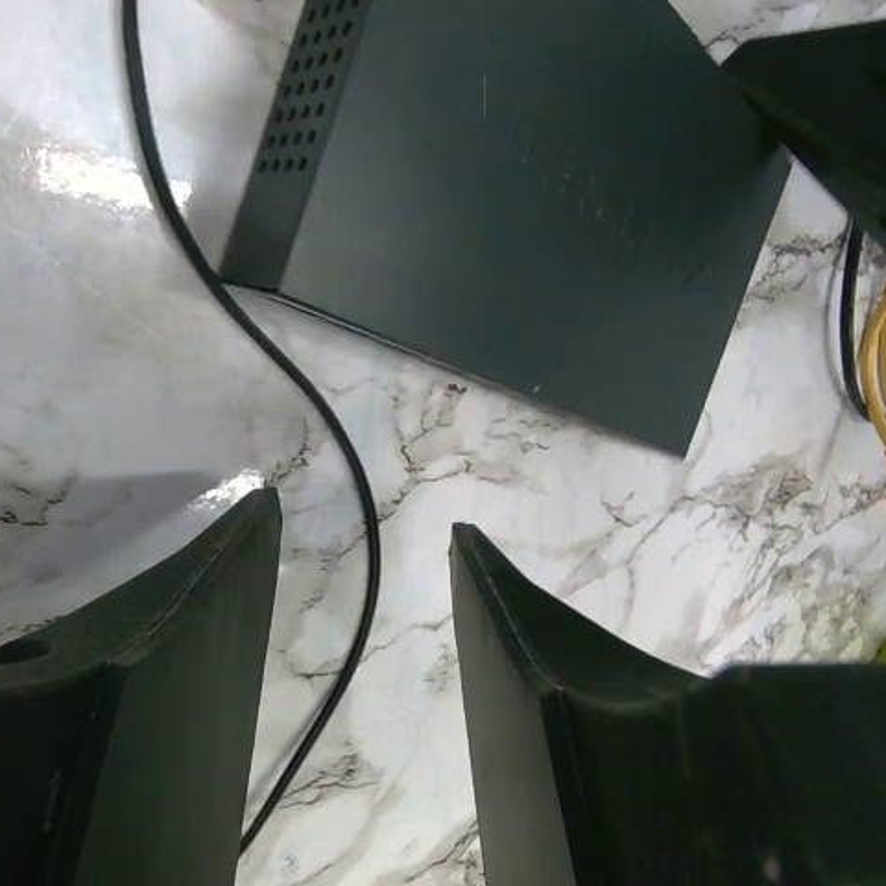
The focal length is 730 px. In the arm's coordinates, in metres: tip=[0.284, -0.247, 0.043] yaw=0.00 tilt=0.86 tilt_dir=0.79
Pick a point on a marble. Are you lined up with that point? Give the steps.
Marble: at (32, 407)
Where the gripper would land if lowered vertically: (287, 502)
Offset right in the picture: about -0.052 m
Offset up in the picture: about 0.031 m
Picture right, in the arm's axes = (cos(yaw), sin(yaw)) = (cos(0.00), sin(0.00)) = (1.000, 0.000)
Picture up, in the arm's axes = (-sin(yaw), cos(yaw)) = (0.000, 1.000)
Move = offset right * picture right + offset up * picture up = -0.052 * (1.000, 0.000) + 0.031 * (0.000, 1.000) = (-0.052, 0.031) m
New position = tip + move = (0.284, -0.247) + (-0.052, 0.031) = (0.232, -0.216) m
Length of the move = sqrt((-0.052)^2 + 0.031^2) = 0.061 m
Lined up (within 0.02 m)? 0.061 >= 0.02, so no
